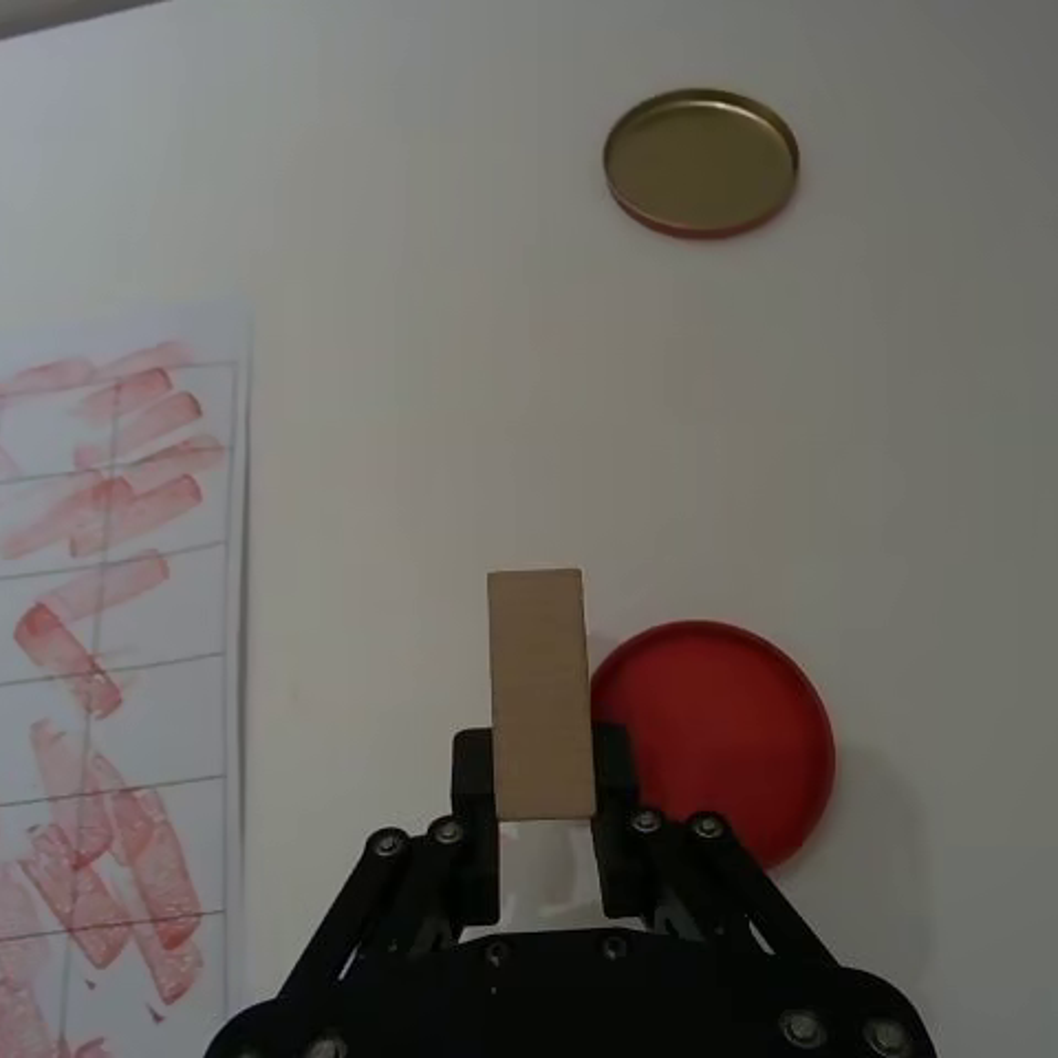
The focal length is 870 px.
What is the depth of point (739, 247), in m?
0.285
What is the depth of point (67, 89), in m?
0.340
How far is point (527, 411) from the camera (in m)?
0.265
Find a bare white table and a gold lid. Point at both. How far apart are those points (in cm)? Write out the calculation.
Bare white table: at (962, 444), depth ≈ 25.0 cm
Gold lid: at (699, 159), depth ≈ 30.0 cm
Difference in the image plane ≈ 12.3 cm
Depth difference = 30.0 - 25.0 = 5.0 cm
Distance = sqrt(difference in the image plane^2 + depth difference^2) = sqrt(12.3^2 + 5.0^2) = 13.3 cm
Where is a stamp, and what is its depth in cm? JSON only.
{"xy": [543, 695], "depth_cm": 16.0}
